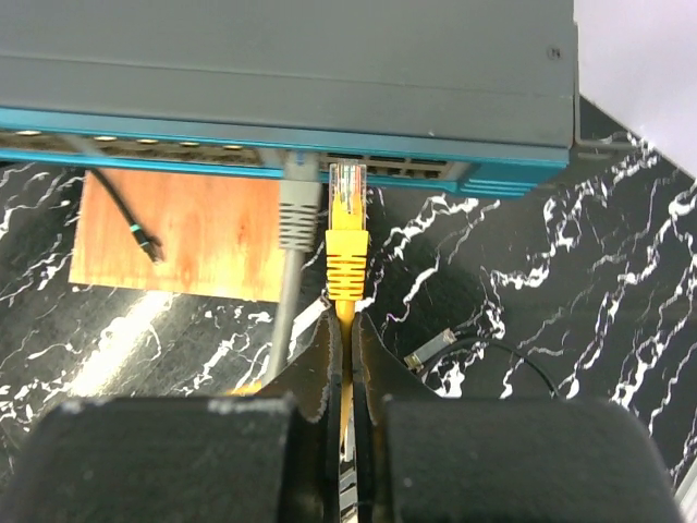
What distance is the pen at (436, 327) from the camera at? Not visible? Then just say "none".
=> none
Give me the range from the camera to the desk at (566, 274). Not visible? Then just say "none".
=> About 18.1 inches.
